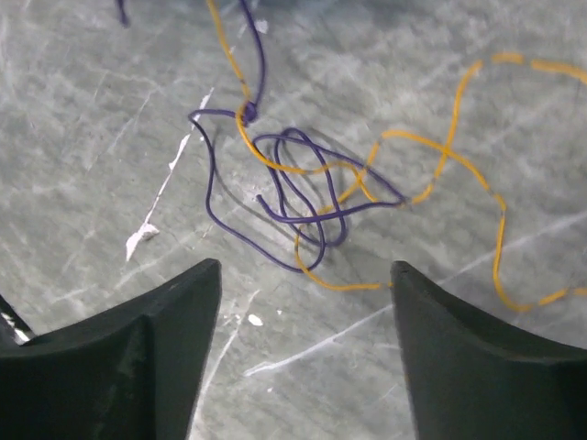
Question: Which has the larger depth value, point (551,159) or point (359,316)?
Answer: point (359,316)

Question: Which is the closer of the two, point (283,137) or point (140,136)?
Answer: point (283,137)

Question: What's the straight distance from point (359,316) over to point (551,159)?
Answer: 4.0 inches

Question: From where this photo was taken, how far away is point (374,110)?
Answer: 6.6 inches

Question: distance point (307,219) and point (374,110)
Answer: 2.2 inches

